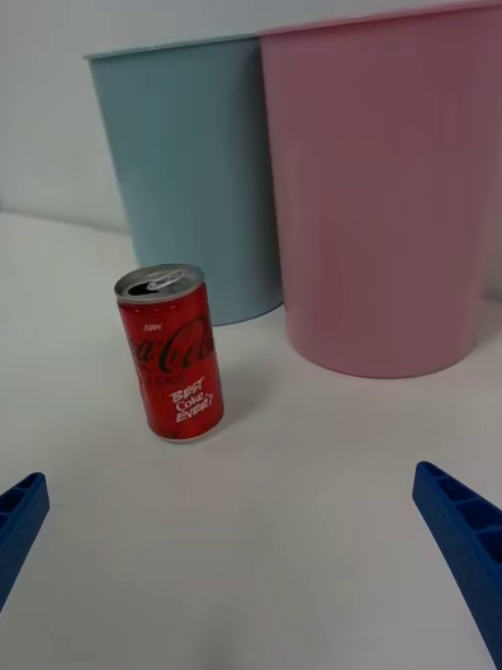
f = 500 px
The range from the camera to the spot at 468,254 is 32.2 centimetres.
The estimated depth of the spot at 146,402 from the camera is 30.4 centimetres.
The range from the camera to the spot at 387,416 is 32.3 centimetres.
Of the spot at 249,270 and the spot at 337,411, the lower depth value goes to the spot at 337,411.
The distance separating the spot at 179,159 and the spot at 337,411 is roughly 21.6 centimetres.
